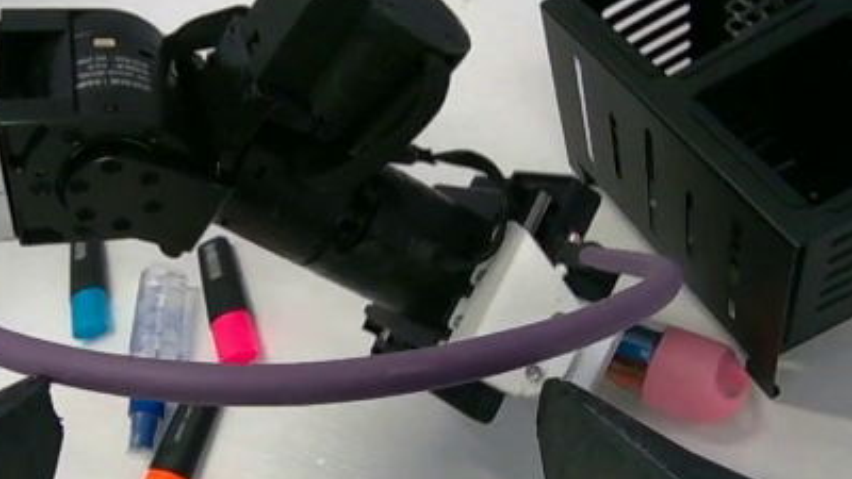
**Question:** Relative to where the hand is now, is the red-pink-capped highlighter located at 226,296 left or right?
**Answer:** left

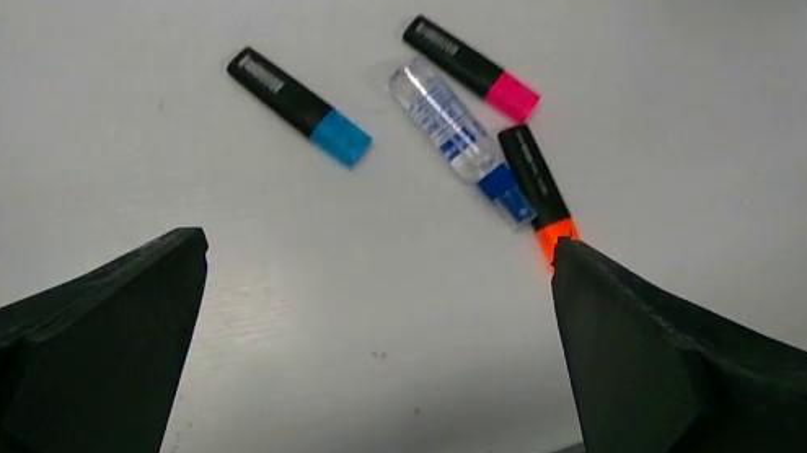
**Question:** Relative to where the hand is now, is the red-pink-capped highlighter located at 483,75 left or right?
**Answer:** right

